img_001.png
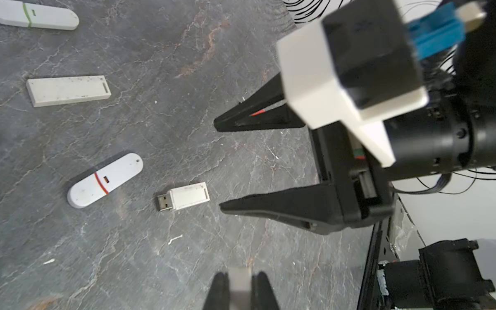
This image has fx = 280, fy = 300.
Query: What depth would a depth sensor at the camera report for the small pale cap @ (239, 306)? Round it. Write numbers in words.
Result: Nine centimetres
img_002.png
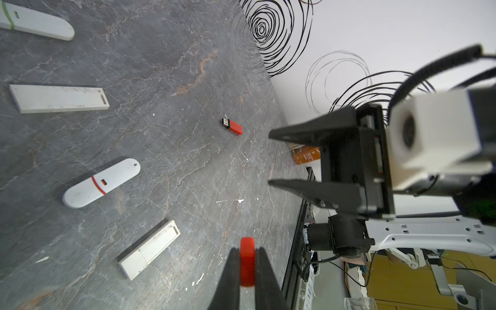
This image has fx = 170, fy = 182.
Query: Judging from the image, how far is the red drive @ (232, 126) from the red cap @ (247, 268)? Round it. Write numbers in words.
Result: Twenty-six centimetres
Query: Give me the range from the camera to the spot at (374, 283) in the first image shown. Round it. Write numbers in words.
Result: Forty-six centimetres
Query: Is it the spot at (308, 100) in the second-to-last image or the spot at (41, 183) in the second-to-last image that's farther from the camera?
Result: The spot at (41, 183) in the second-to-last image
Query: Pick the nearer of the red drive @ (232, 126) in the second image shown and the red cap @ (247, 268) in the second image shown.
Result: The red cap
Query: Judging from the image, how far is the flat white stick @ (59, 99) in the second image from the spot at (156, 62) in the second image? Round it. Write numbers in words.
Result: Twelve centimetres
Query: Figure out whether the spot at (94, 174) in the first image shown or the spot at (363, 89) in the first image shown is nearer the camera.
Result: The spot at (363, 89) in the first image shown
